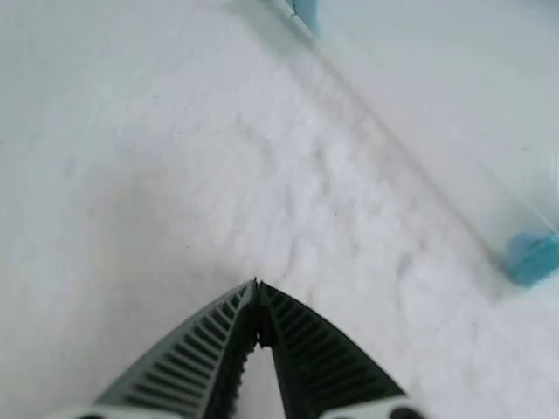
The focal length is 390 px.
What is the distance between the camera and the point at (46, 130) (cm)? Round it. 21
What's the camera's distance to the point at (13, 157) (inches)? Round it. 8
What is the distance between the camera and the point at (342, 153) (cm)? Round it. 17
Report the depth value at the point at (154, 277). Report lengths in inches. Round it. 6
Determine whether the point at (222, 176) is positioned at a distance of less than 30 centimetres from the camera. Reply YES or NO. YES
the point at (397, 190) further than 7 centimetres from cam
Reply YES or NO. YES
